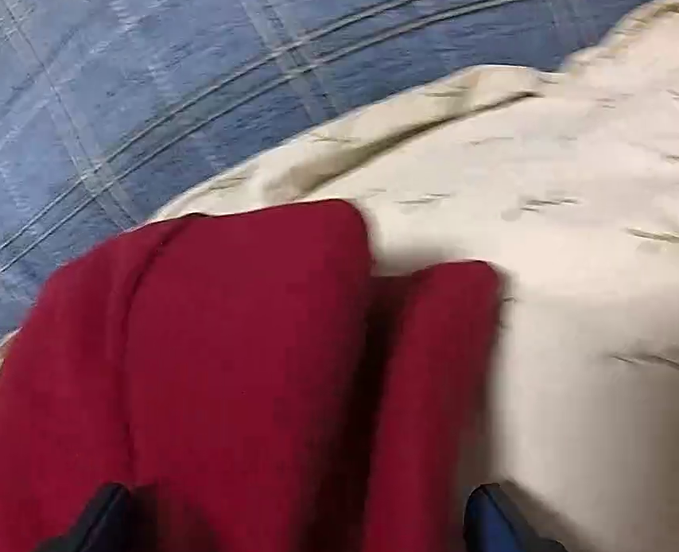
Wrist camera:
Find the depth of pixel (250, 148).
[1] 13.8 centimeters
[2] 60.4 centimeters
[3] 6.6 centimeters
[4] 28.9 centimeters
4
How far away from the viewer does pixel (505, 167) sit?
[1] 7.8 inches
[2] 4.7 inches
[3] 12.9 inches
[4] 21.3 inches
1
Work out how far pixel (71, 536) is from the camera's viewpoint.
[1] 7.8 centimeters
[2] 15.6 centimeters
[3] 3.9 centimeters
1
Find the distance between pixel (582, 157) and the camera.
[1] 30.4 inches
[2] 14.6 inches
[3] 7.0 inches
3
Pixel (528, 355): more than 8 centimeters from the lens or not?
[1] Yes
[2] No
1
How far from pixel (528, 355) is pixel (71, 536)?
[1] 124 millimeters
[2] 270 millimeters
1
